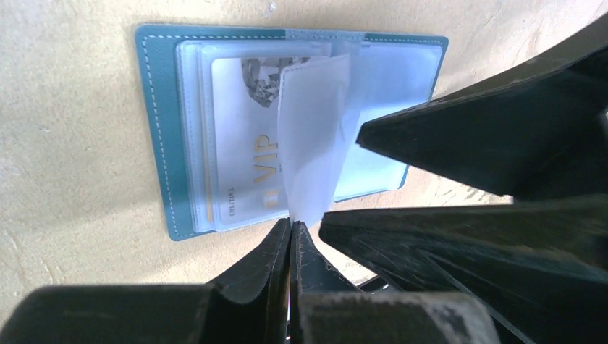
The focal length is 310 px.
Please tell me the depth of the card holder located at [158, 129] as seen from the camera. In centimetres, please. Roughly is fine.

13

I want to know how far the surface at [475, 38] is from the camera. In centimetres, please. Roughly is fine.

19

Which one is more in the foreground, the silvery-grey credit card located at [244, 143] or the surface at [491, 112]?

surface at [491, 112]

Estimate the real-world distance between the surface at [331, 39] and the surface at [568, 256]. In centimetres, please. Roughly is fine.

12

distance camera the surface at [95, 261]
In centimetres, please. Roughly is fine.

15

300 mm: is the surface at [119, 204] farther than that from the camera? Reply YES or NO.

NO.

